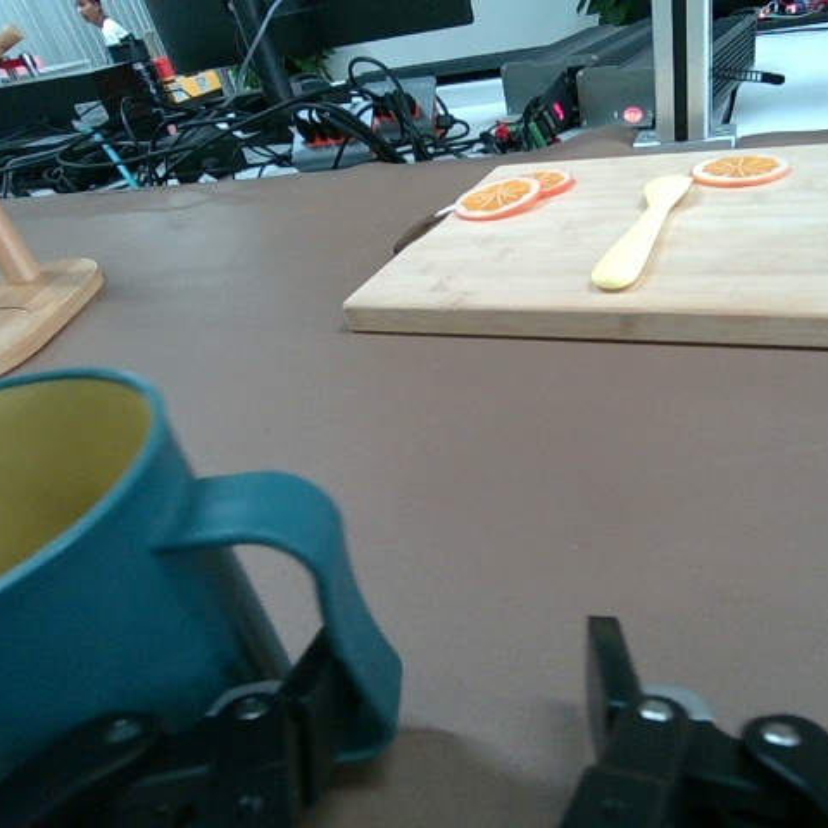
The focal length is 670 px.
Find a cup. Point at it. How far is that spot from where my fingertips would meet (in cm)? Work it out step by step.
Where the fingertips would meet: pixel (472, 674), depth: about 16.4 cm
Cup: pixel (107, 599), depth: about 10.0 cm
Ahead = object depth - fingertip depth = 10.0 - 16.4 = -6.4 cm
Right of the fingertips: about -5.1 cm
Down from the fingertips: about -3.5 cm
Straight-line distance = sqrt(ahead^2 + right^2 + down^2) = sqrt((-6.4)^2 + (-5.1)^2 + (-3.5)^2) = 8.9 cm
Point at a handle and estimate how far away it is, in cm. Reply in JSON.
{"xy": [276, 509], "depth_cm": 11.6}
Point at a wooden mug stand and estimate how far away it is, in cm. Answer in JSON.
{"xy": [9, 314], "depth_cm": 45.0}
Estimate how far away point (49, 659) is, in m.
0.096
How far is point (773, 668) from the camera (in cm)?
16.6
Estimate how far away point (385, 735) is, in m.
0.159
